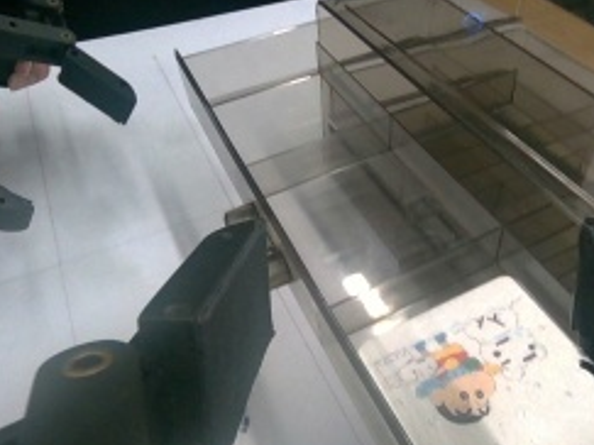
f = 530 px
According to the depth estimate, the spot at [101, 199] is 323 mm from the camera.
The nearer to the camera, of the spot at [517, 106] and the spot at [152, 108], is the spot at [517, 106].
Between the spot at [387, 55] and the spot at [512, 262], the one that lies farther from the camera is the spot at [387, 55].
